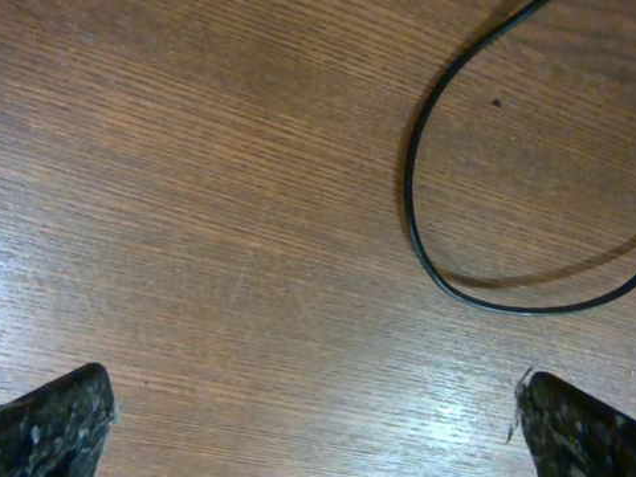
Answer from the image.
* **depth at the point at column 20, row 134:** 14.9 centimeters
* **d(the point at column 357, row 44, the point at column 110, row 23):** 8.3 centimeters
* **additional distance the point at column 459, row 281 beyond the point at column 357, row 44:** 2.7 centimeters
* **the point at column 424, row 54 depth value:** 15.4 centimeters
